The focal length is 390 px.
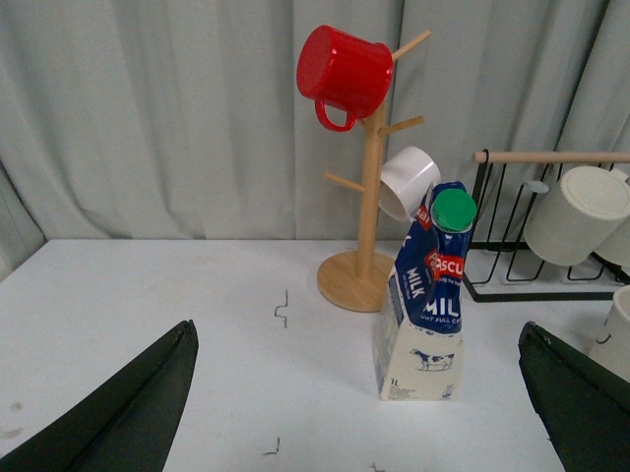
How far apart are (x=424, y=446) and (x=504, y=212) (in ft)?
1.218

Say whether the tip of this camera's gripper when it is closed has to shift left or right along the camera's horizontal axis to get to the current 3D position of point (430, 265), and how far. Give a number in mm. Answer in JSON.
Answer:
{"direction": "right", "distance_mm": 82}

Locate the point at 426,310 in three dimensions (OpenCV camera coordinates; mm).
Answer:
(84, 51, 295)

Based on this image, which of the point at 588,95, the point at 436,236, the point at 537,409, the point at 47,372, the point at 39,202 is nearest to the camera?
the point at 537,409

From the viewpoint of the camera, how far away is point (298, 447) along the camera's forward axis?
33.7cm

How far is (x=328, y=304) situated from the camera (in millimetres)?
502

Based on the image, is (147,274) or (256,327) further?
(147,274)

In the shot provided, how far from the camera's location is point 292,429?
35.2cm

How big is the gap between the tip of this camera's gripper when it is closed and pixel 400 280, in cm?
26.7

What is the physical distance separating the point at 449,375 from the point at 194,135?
404 mm

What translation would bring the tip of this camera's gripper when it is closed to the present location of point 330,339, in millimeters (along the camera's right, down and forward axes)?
(9, 90, 347)

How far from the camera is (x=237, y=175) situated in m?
0.545

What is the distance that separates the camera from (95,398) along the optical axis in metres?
0.071

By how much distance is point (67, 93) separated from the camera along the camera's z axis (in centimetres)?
48.2

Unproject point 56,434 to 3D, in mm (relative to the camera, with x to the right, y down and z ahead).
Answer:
(-42, 31, 63)

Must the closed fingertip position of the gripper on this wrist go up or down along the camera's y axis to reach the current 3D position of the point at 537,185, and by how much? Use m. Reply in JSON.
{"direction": "up", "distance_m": 0.083}

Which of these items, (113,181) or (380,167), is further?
(113,181)

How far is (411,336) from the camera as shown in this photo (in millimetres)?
316

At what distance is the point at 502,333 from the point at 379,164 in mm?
244

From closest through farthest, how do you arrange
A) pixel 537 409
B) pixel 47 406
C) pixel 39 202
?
pixel 537 409
pixel 47 406
pixel 39 202

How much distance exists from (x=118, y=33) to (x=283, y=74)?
188 mm

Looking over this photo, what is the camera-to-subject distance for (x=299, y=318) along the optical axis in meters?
0.480

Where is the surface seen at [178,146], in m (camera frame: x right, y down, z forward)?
(-0.183, -0.129, 0.525)

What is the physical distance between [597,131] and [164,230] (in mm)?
626

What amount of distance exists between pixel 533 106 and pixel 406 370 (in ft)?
1.237

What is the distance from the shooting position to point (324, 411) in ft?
1.208

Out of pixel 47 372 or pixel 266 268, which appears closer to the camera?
pixel 47 372
